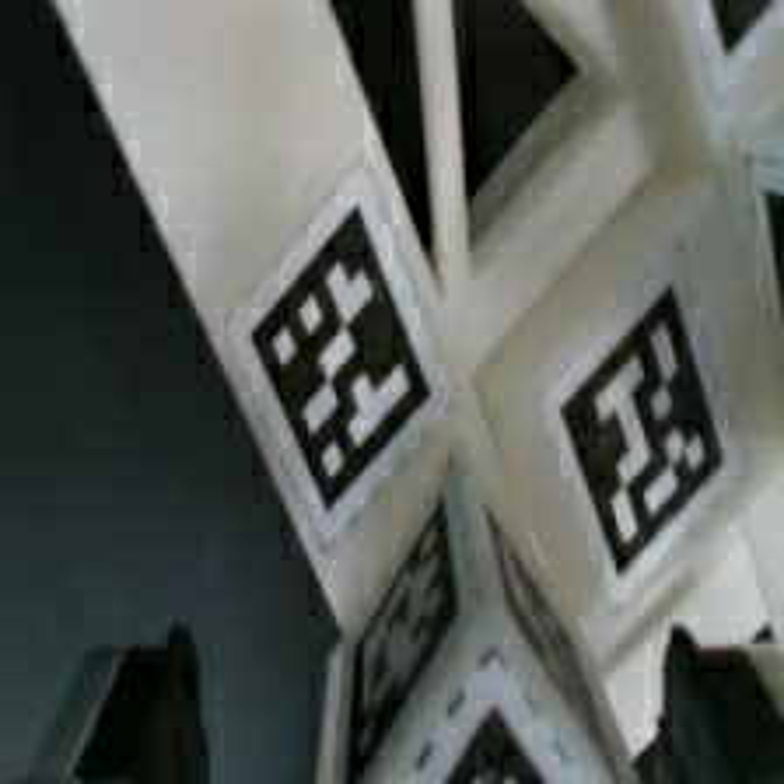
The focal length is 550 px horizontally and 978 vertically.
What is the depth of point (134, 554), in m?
0.193
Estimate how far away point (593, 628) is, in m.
0.095
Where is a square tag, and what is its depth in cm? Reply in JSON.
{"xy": [337, 348], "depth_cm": 8.5}
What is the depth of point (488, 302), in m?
0.094
